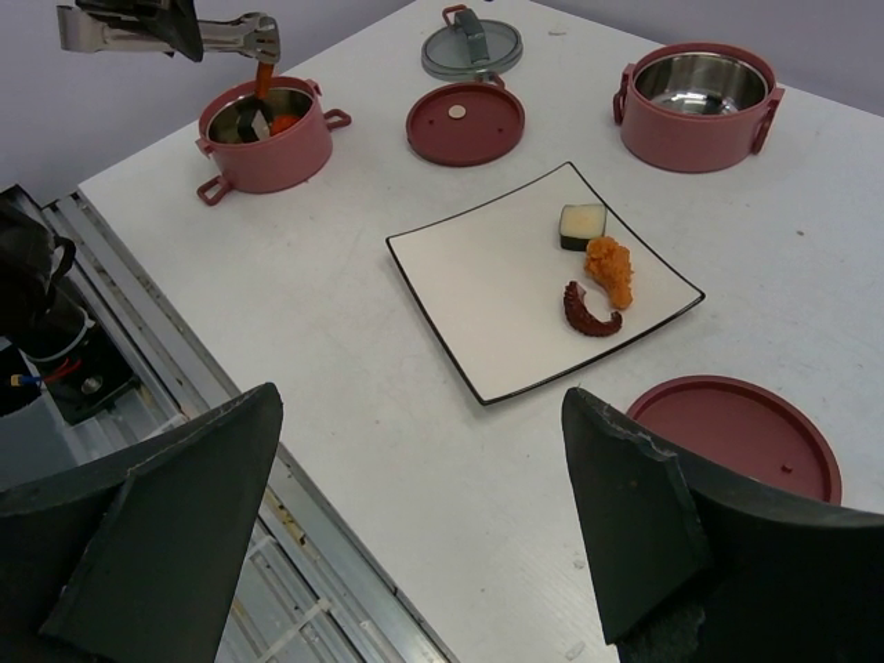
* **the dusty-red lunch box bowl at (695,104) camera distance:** 61.3 centimeters
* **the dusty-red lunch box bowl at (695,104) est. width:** 16.4 centimeters
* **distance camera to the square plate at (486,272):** 51.5 centimeters
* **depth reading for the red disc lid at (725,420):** 40.9 centimeters
